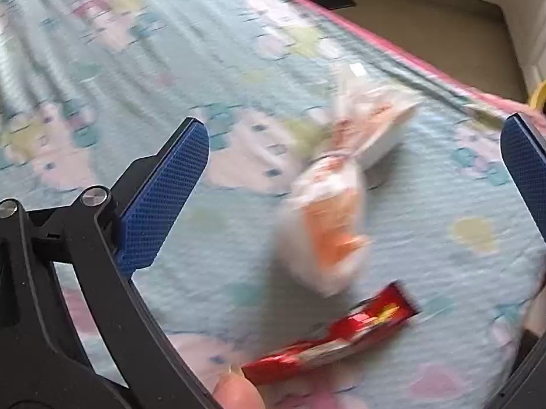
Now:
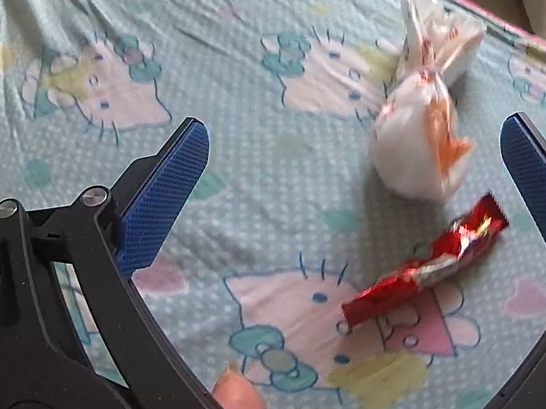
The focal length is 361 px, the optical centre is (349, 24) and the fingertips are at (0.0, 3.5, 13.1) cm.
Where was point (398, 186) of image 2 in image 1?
[297, 270]
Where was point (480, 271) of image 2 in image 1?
[381, 355]
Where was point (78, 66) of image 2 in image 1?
[31, 126]
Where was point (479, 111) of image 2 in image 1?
[407, 188]
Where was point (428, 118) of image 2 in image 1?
[313, 216]
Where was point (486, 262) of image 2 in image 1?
[389, 347]
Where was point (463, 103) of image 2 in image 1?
[391, 178]
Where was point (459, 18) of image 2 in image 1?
[392, 91]
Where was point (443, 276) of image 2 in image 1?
[336, 358]
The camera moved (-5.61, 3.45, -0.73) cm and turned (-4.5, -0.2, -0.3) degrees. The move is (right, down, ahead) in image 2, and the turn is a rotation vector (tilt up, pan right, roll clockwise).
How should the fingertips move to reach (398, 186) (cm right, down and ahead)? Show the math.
In image 1: (297, 270)
Lens distortion: too large to triangulate
Estimated depth ≈ 17.9 cm
Right of the camera ≈ 2.7 cm
Down from the camera ≈ 8.7 cm
From the fingertips = (right, down, depth) - fingertips = (2.7, 8.7, 17.9) - (0.0, 3.5, 13.1) = (2.7, 5.2, 4.8) cm
Would closing now pinch that exact spot? no
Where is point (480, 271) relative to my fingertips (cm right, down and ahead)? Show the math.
In image 1: (381, 355)
Lens distortion: too large to triangulate
Estimated depth ≈ 15.9 cm
Right of the camera ≈ 7.4 cm
Down from the camera ≈ 14.0 cm
From the fingertips = (right, down, depth) - fingertips = (7.4, 14.0, 15.9) - (0.0, 3.5, 13.1) = (7.4, 10.5, 2.8) cm
Would closing now pinch that exact spot? no
